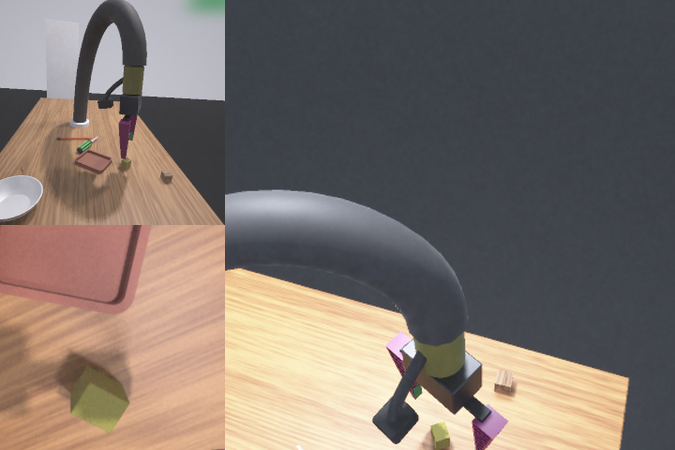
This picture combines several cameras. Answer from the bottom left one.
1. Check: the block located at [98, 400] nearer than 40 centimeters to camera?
yes
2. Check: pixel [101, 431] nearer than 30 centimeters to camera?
yes
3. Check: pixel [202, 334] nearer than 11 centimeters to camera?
no
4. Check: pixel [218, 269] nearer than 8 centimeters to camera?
no
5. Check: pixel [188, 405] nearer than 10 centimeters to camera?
no
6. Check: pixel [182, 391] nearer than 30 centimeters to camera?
yes
